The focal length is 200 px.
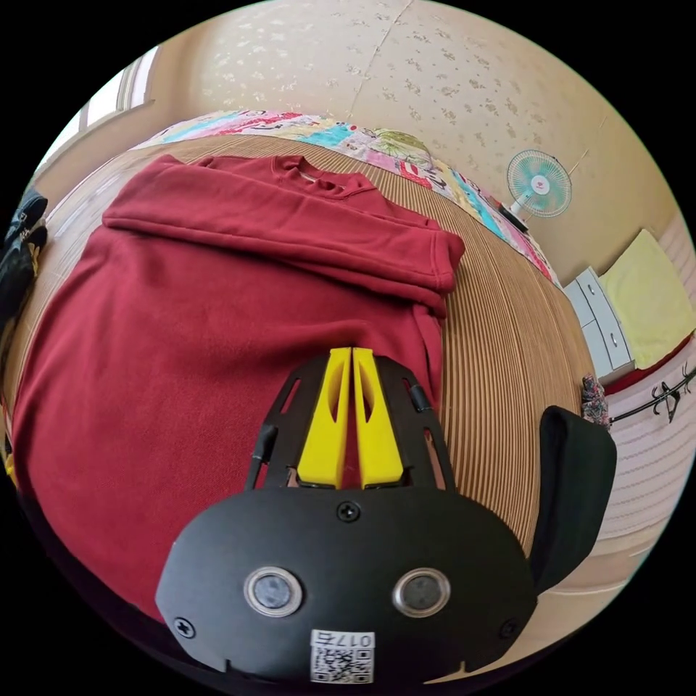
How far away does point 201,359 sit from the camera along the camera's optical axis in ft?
0.46

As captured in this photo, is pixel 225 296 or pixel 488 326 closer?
pixel 225 296

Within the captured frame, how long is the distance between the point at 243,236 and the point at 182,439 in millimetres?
207

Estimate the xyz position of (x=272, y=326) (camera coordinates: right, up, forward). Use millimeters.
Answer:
(-65, 27, 172)

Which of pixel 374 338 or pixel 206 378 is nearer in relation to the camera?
pixel 206 378

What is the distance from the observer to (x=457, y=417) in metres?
0.20

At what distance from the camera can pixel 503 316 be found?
328 millimetres

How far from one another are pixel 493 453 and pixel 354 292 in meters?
0.27

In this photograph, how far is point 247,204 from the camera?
0.21 m

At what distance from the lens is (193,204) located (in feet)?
0.61

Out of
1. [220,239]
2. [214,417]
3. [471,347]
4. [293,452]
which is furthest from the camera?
[471,347]

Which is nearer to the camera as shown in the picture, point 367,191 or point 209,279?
point 209,279

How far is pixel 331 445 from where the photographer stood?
0.07 m

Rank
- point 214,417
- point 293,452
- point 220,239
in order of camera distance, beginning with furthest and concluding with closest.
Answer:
point 220,239
point 214,417
point 293,452

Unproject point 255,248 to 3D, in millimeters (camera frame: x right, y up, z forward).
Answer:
(-98, 116, 186)

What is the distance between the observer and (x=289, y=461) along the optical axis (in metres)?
0.06

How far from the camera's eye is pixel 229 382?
0.14 meters

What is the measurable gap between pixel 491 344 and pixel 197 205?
488 mm

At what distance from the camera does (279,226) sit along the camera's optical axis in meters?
0.21

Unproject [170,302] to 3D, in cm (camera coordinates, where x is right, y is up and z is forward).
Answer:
(-16.6, 5.1, 14.3)

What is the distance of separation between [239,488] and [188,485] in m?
0.04

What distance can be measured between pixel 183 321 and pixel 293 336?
0.10 m

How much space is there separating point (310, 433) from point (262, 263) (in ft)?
0.64
